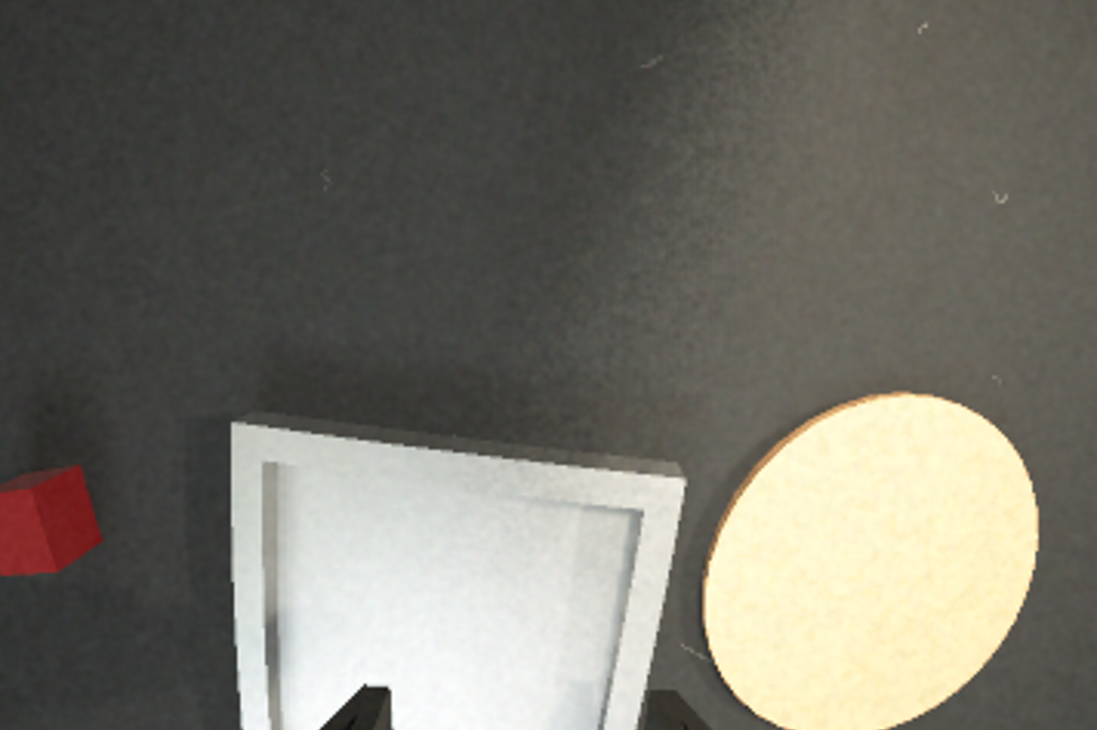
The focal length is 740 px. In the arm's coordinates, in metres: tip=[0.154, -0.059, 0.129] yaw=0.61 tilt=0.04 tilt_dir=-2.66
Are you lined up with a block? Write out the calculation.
Block: pixel (38, 522)
Where the gripper would land: (530, 595)
Error right in the picture ≈ -0.114 m
Error up in the picture ≈ 0.016 m
Picture right, in the arm's axes = (cos(yaw), sin(yaw)) = (cos(0.61), sin(0.61)) = (0.820, 0.573)
Picture up, in the arm's axes = (-sin(yaw), cos(yaw)) = (-0.573, 0.820)
Move = error right × picture right + error up × picture up = -0.114 × (0.820, 0.573) + 0.016 × (-0.573, 0.820) = (-0.103, -0.052) m
Goal = tip + move = (0.154, -0.059) + (-0.103, -0.052) = (0.051, -0.111) m
Length of the move = √((-0.103)² + (-0.052)²) = 0.115 m
Lined up (within 0.02 m)? 0.115 ≥ 0.02, so no
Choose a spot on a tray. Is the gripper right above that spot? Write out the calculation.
Tray: pixel (451, 617)
Where the gripper would land: (530, 595)
Error right in the picture ≈ -0.018 m
Error up in the picture ≈ -0.006 m
Picture right, in the arm's axes = (cos(yaw), sin(yaw)) = (cos(0.61), sin(0.61)) = (0.820, 0.573)
Picture up, in the arm's axes = (-sin(yaw), cos(yaw)) = (-0.573, 0.820)
Move = error right × picture right + error up × picture up = -0.018 × (0.820, 0.573) + (-0.006) × (-0.573, 0.820) = (-0.011, -0.015) m
Goal = tip + move = (0.154, -0.059) + (-0.011, -0.015) = (0.143, -0.074) m
Length of the move = √((-0.011)² + (-0.015)²) = 0.019 m
Lined up (within 0.02 m)? 0.019 < 0.02, so yes
